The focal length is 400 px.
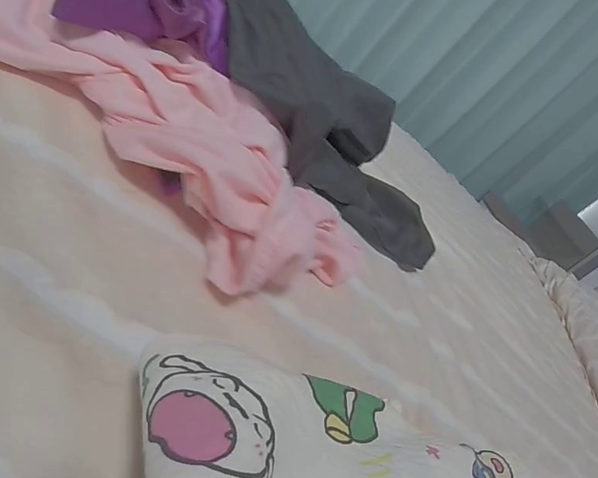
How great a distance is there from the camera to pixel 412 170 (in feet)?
2.71

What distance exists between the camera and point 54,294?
137 mm

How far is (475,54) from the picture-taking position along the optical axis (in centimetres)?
143.3

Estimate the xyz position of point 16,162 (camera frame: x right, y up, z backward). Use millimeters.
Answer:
(-134, 46, -173)

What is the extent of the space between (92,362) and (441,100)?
1.63m

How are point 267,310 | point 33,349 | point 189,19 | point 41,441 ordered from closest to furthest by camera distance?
point 41,441, point 33,349, point 267,310, point 189,19

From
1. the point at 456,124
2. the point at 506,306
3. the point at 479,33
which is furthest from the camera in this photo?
the point at 456,124

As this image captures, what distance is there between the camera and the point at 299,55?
30.6 centimetres

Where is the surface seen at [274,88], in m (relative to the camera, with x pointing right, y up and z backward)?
(-0.014, 0.106, -0.288)

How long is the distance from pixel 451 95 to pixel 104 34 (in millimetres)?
1489

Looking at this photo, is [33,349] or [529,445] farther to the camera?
[529,445]

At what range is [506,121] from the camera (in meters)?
1.56

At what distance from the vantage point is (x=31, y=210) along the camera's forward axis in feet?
0.52

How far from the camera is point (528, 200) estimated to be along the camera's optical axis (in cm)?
176.5

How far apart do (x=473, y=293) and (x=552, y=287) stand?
743 millimetres

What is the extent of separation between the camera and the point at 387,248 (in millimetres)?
384

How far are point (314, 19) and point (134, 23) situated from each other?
1310mm

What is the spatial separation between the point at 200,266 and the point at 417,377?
17.4 centimetres

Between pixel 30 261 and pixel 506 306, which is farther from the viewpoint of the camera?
pixel 506 306

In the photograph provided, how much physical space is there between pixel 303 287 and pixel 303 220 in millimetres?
54

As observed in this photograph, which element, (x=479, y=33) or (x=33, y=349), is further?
(x=479, y=33)

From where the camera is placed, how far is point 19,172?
17.0 centimetres

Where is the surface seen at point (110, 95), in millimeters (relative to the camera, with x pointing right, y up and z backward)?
(-111, 94, -236)
